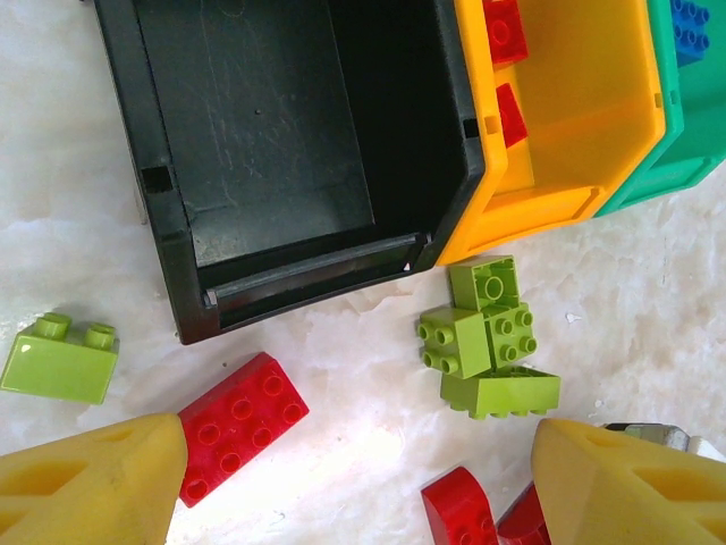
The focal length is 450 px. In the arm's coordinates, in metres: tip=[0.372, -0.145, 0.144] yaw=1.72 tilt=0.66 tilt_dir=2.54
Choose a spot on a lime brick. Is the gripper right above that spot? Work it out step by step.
Lime brick: pixel (57, 360)
Spot straight below the gripper: (227, 352)
Offset right in the image ≈ -0.064 m
Offset up in the image ≈ 0.006 m
Image right, in the arm's axes = (cos(yaw), sin(yaw)) = (cos(1.72), sin(1.72)) = (-0.149, 0.989)
Image up, in the arm's axes = (-sin(yaw), cos(yaw)) = (-0.989, -0.149)
Move = offset right × image right + offset up × image up = -0.064 × (-0.149, 0.989) + 0.006 × (-0.989, -0.149) = (0.004, -0.064) m
Target = tip + move = (0.372, -0.145) + (0.004, -0.064) = (0.376, -0.209) m
Distance to move = √(0.004² + (-0.064)²) = 0.064 m
Lined up (within 0.02 m)? 0.064 ≥ 0.02, so no
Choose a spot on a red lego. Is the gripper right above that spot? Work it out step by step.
Red lego: pixel (230, 425)
Spot straight below the gripper: (227, 352)
Offset right in the image ≈ -0.002 m
Offset up in the image ≈ -0.028 m
Image right, in the arm's axes = (cos(yaw), sin(yaw)) = (cos(1.72), sin(1.72)) = (-0.149, 0.989)
Image up, in the arm's axes = (-sin(yaw), cos(yaw)) = (-0.989, -0.149)
Move = offset right × image right + offset up × image up = -0.002 × (-0.149, 0.989) + (-0.028) × (-0.989, -0.149) = (0.028, 0.002) m
Target = tip + move = (0.372, -0.145) + (0.028, 0.002) = (0.400, -0.143) m
Distance to move = √(0.028² + 0.002²) = 0.028 m
Lined up (within 0.02 m)? 0.028 ≥ 0.02, so no
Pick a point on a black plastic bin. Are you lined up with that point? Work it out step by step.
Black plastic bin: pixel (303, 131)
Spot straight below the gripper: (227, 352)
Offset right in the image ≈ 0.033 m
Offset up in the image ≈ 0.107 m
Image right, in the arm's axes = (cos(yaw), sin(yaw)) = (cos(1.72), sin(1.72)) = (-0.149, 0.989)
Image up, in the arm's axes = (-sin(yaw), cos(yaw)) = (-0.989, -0.149)
Move = offset right × image right + offset up × image up = 0.033 × (-0.149, 0.989) + 0.107 × (-0.989, -0.149) = (-0.111, 0.017) m
Target = tip + move = (0.372, -0.145) + (-0.111, 0.017) = (0.261, -0.128) m
Distance to move = √((-0.111)² + 0.017²) = 0.112 m
Lined up (within 0.02 m)? 0.112 ≥ 0.02, so no
